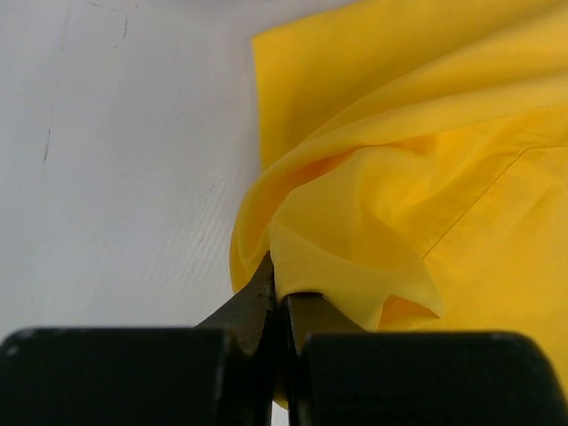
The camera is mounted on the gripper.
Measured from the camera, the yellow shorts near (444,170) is 21.5cm away.
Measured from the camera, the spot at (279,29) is 24.3cm away.
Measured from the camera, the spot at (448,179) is 21.8cm away.
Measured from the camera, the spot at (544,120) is 21.6cm away.
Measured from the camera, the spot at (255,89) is 25.2cm away.
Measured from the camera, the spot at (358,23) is 23.7cm away.
